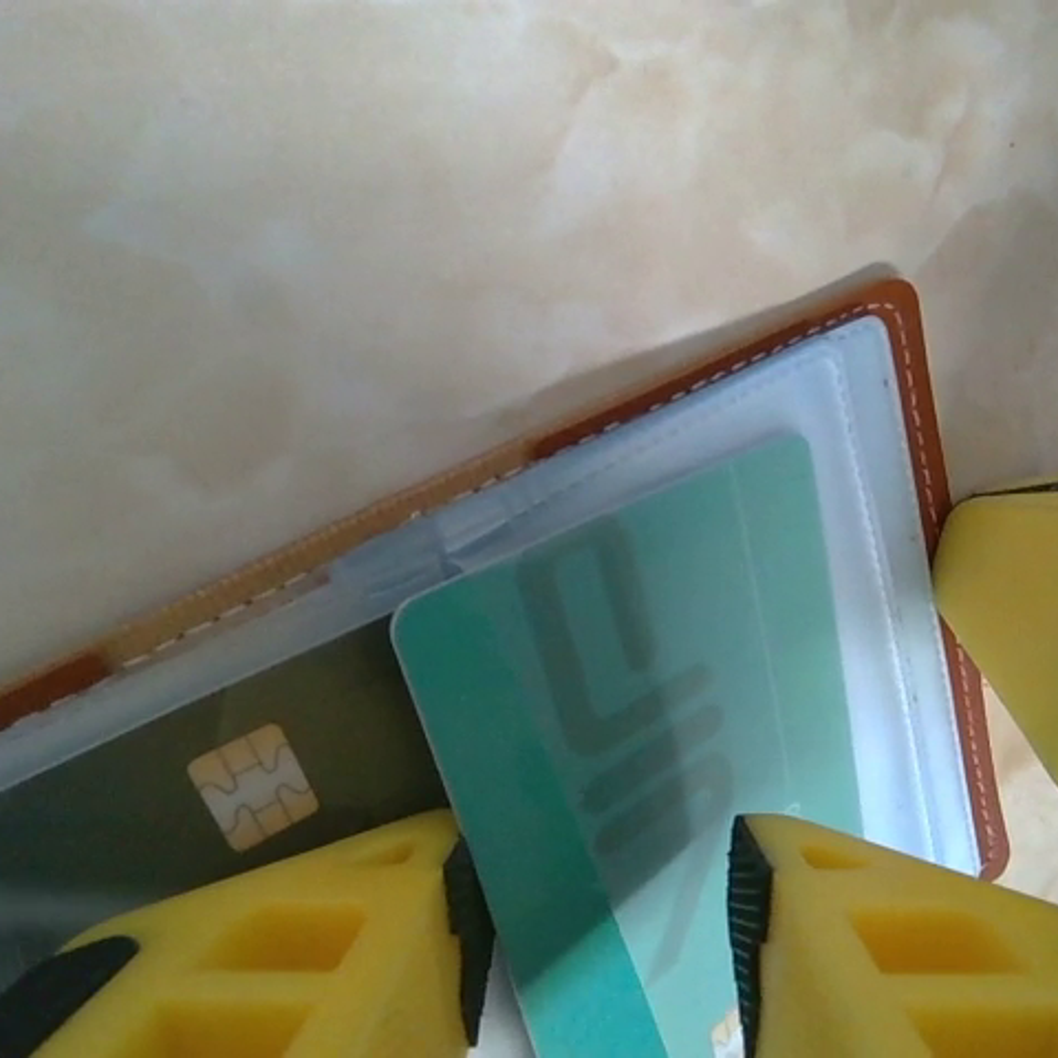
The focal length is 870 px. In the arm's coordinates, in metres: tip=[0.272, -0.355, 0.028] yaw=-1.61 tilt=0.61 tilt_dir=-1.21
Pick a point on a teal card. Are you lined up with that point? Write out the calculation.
Teal card: pixel (620, 726)
Going straight down, the gripper lands at: (609, 850)
Offset right in the image ≈ 0.003 m
Offset up in the image ≈ 0.012 m
Image right, in the arm's axes = (cos(yaw), sin(yaw)) = (cos(-1.61), sin(-1.61)) = (-0.039, -0.999)
Image up, in the arm's axes = (-sin(yaw), cos(yaw)) = (0.999, -0.039)
Move = offset right × image right + offset up × image up = 0.003 × (-0.039, -0.999) + 0.012 × (0.999, -0.039) = (0.012, -0.003) m
Goal = tip + move = (0.272, -0.355) + (0.012, -0.003) = (0.284, -0.358) m
Distance to move = √(0.012² + (-0.003)²) = 0.012 m
Lined up (within 0.02 m)? 0.012 < 0.02, so yes
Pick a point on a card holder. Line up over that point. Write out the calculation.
Card holder: pixel (924, 439)
Going straight down, the gripper lands at: (609, 850)
Offset right in the image ≈ 0.058 m
Offset up in the image ≈ 0.040 m
Image right, in the arm's axes = (cos(yaw), sin(yaw)) = (cos(-1.61), sin(-1.61)) = (-0.039, -0.999)
Image up, in the arm's axes = (-sin(yaw), cos(yaw)) = (0.999, -0.039)
Move = offset right × image right + offset up × image up = 0.058 × (-0.039, -0.999) + 0.040 × (0.999, -0.039) = (0.038, -0.060) m
Goal = tip + move = (0.272, -0.355) + (0.038, -0.060) = (0.310, -0.415) m
Distance to move = √(0.038² + (-0.060)²) = 0.071 m
Lined up before the move (within 0.02 m)? 0.071 ≥ 0.02, so no
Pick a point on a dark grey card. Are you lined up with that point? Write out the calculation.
Dark grey card: pixel (113, 816)
Going straight down, the gripper lands at: (609, 850)
Offset right in the image ≈ -0.046 m
Offset up in the image ≈ 0.012 m
Image right, in the arm's axes = (cos(yaw), sin(yaw)) = (cos(-1.61), sin(-1.61)) = (-0.039, -0.999)
Image up, in the arm's axes = (-sin(yaw), cos(yaw)) = (0.999, -0.039)
Move = offset right × image right + offset up × image up = -0.046 × (-0.039, -0.999) + 0.012 × (0.999, -0.039) = (0.014, 0.045) m
Goal = tip + move = (0.272, -0.355) + (0.014, 0.045) = (0.286, -0.310) m
Distance to move = √(0.014² + 0.045²) = 0.047 m
Lined up (within 0.02 m)? 0.047 ≥ 0.02, so no
